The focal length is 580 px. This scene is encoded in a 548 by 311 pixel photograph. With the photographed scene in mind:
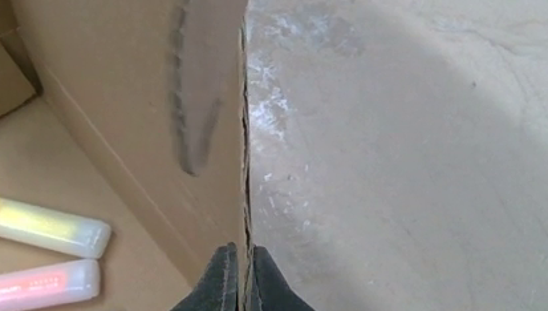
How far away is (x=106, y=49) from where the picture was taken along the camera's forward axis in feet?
0.720

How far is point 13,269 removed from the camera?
0.340 metres

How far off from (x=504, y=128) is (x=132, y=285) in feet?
0.833

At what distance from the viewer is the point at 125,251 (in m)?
0.341

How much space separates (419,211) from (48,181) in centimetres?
23.5

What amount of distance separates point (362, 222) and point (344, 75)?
0.359 ft

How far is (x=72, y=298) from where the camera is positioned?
0.320 meters

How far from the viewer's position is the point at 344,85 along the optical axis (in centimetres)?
40.1

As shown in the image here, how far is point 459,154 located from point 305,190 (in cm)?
10.1

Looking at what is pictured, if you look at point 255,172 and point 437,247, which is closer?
point 437,247

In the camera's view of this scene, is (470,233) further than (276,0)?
No

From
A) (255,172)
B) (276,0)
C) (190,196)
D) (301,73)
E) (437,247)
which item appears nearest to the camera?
(190,196)

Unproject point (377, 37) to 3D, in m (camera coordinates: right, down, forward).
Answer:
(0.074, -0.085, 0.418)

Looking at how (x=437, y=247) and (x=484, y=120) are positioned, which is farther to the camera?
(x=484, y=120)

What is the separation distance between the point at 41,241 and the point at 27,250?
0.063 ft

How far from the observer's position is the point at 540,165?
0.365 metres

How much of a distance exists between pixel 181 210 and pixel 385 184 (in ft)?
0.523

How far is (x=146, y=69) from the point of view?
0.648ft

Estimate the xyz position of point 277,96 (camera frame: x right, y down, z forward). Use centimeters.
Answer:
(0.2, -4.1, 40.0)

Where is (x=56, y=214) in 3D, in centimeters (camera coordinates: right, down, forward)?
(-13.0, 3.5, 34.0)

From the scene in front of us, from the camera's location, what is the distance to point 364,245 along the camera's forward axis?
0.347m

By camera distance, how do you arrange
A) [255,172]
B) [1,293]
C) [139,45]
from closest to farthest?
[139,45]
[1,293]
[255,172]

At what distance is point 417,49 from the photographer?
411 mm
